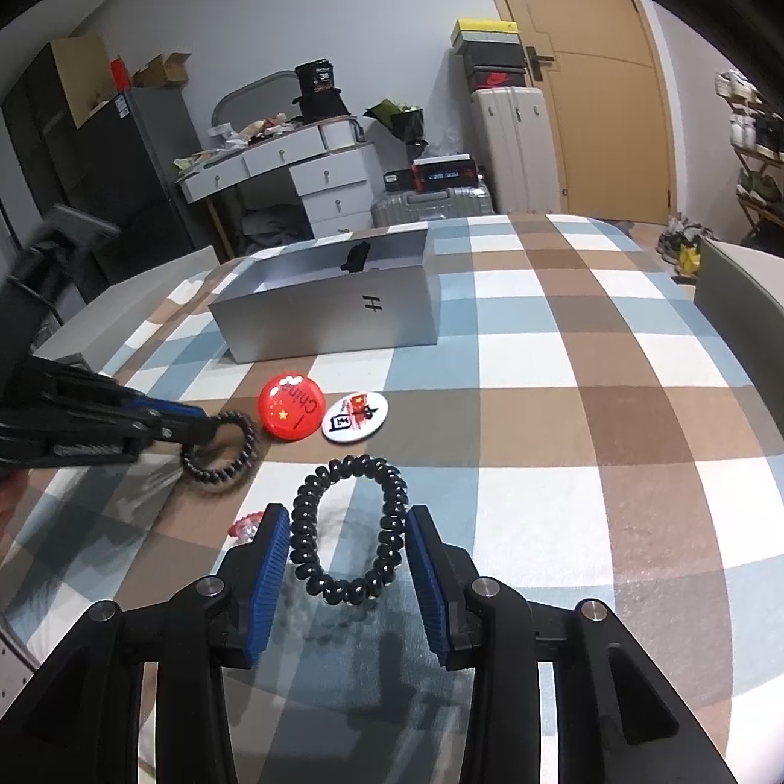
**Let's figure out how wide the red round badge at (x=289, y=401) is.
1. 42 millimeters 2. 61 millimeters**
1. 42 millimeters

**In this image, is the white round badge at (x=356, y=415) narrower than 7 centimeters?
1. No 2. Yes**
2. Yes

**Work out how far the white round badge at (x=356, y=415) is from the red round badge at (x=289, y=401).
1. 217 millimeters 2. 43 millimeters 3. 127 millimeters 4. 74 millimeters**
2. 43 millimeters

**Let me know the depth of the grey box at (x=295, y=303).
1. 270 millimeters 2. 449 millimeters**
1. 270 millimeters

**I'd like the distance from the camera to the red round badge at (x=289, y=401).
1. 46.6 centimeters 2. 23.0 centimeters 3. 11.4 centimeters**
2. 23.0 centimeters

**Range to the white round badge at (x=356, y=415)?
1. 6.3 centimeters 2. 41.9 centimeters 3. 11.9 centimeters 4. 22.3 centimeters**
4. 22.3 centimeters

